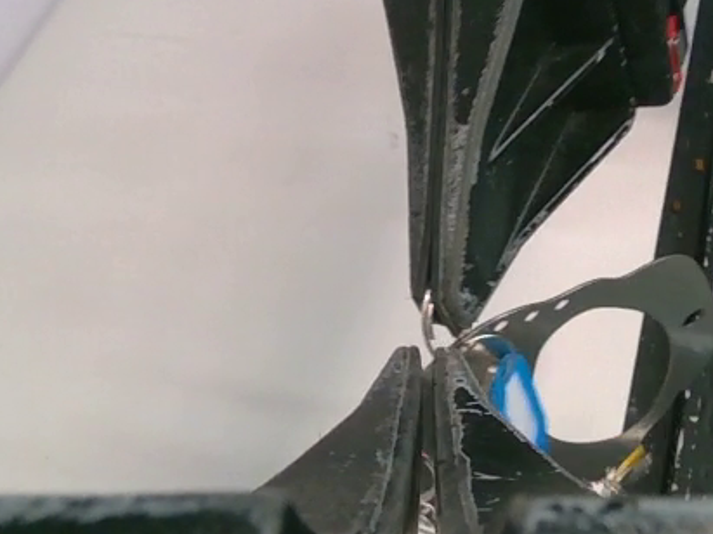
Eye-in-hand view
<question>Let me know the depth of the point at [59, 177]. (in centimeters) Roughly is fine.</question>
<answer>It's roughly 75 cm from the lens.</answer>
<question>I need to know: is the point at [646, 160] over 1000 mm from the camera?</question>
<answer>No</answer>
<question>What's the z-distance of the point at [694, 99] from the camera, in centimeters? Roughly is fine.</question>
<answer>58 cm.</answer>
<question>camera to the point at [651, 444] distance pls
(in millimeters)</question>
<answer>Its depth is about 462 mm.</answer>
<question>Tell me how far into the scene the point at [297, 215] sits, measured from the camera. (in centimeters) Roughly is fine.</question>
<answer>It's roughly 64 cm from the lens.</answer>
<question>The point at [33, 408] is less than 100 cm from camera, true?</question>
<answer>Yes</answer>
